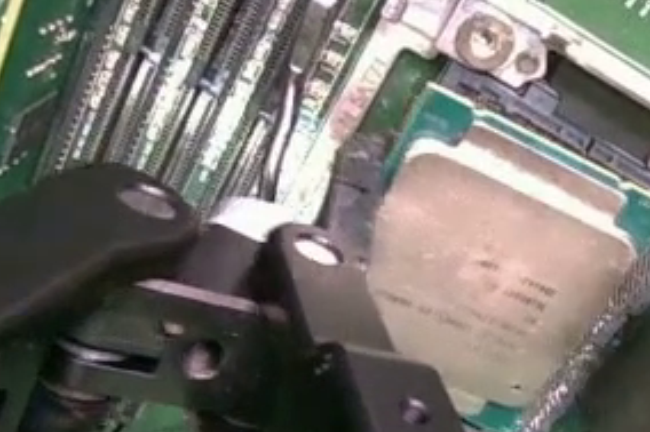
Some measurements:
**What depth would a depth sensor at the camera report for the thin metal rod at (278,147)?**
14.9 cm

